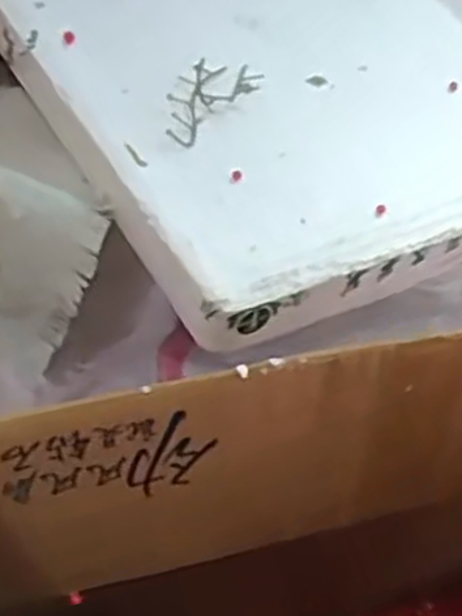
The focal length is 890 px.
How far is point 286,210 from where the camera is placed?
62.1cm

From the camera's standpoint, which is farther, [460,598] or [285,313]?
[460,598]

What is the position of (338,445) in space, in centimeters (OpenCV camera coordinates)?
(5.1, 6.5, 41.8)

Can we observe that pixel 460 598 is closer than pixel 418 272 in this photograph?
No

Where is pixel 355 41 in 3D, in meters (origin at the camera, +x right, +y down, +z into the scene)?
(0.108, -0.230, 0.766)

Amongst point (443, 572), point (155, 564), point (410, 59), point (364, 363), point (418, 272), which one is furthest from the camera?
point (410, 59)

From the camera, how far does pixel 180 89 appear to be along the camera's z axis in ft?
2.251

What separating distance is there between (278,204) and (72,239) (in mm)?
144

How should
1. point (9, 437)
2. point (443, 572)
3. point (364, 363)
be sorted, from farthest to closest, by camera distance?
point (443, 572) > point (364, 363) > point (9, 437)

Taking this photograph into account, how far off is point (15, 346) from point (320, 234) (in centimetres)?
23.7

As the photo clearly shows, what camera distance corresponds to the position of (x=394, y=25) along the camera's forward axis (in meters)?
0.787

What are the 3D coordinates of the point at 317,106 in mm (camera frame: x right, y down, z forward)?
(70, -161, 712)

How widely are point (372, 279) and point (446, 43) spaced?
0.316m

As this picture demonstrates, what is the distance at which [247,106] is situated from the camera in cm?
68.9

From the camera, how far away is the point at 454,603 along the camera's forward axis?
2.242 ft

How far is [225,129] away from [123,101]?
0.078m

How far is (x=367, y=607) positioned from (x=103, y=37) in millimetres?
536

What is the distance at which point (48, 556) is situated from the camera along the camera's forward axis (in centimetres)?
40.5

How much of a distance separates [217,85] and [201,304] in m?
0.242

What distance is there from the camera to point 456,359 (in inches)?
16.23

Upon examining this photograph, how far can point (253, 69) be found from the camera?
0.719 metres

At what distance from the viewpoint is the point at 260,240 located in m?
0.589

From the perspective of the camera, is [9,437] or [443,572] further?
[443,572]
